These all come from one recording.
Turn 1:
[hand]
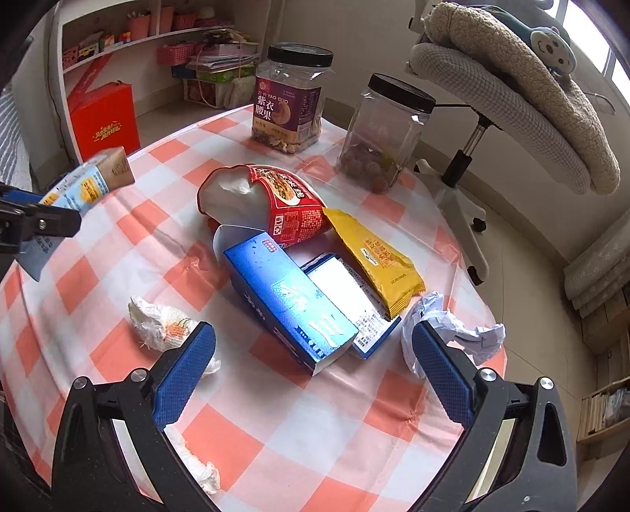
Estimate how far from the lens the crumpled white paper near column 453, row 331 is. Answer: about 15.3 cm
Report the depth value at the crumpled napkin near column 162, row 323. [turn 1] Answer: about 15.2 cm
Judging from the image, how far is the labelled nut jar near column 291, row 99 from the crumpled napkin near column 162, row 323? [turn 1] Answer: about 30.4 cm
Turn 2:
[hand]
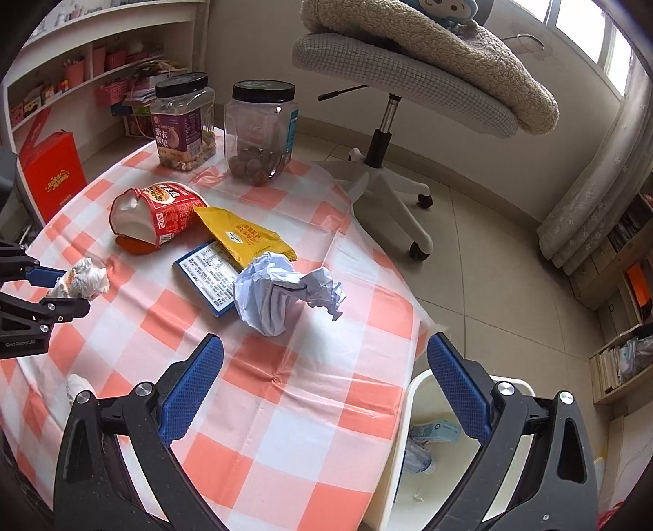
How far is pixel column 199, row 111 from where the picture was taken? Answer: about 31.6 cm
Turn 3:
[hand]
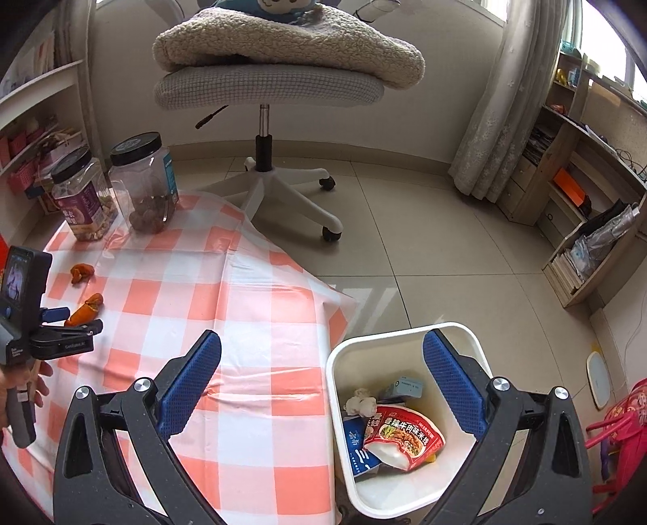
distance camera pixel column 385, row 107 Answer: about 102.4 cm
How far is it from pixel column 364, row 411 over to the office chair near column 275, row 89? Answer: about 58.2 cm
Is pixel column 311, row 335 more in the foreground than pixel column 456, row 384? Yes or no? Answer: no
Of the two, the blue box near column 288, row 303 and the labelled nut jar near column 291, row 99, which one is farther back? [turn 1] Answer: the labelled nut jar
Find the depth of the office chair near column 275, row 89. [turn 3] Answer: about 34.0 cm
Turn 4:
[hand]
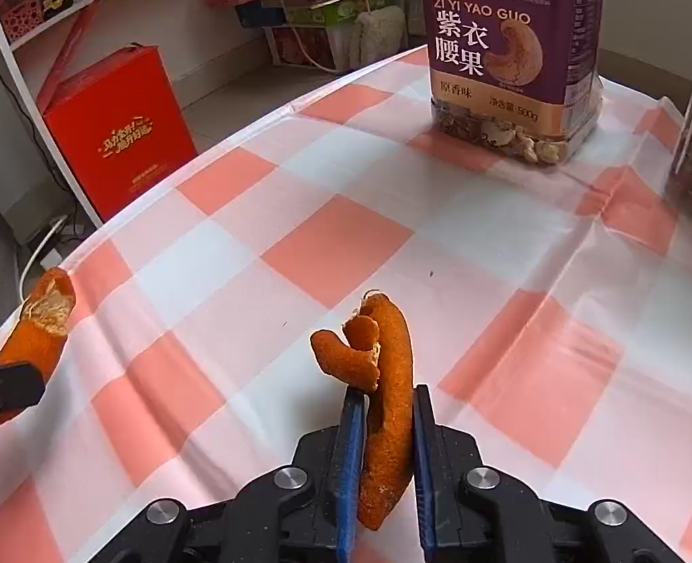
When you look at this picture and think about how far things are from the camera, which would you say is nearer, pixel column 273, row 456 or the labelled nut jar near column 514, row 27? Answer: pixel column 273, row 456
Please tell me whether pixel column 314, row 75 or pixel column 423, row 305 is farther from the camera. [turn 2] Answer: pixel column 314, row 75
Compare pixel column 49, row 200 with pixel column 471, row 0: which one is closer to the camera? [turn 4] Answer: pixel column 471, row 0
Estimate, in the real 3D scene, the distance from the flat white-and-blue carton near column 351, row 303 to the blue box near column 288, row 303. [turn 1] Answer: about 7.5 cm
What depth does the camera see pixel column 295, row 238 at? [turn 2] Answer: about 32.2 cm
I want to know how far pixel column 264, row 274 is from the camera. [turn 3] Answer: about 33.8 cm
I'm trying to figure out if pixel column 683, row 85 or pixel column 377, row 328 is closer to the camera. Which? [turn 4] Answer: pixel column 377, row 328
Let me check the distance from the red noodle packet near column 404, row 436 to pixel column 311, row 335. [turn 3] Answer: about 26.0 cm
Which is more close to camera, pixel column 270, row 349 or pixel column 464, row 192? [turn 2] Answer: pixel column 270, row 349
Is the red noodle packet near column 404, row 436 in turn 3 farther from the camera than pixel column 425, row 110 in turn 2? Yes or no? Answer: no
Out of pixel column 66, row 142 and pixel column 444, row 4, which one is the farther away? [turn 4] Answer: pixel column 66, row 142
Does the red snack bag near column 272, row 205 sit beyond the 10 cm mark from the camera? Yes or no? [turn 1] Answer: yes
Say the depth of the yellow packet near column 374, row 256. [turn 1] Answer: about 25.0 cm
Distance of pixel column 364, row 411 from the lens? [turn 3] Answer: about 38.7 cm
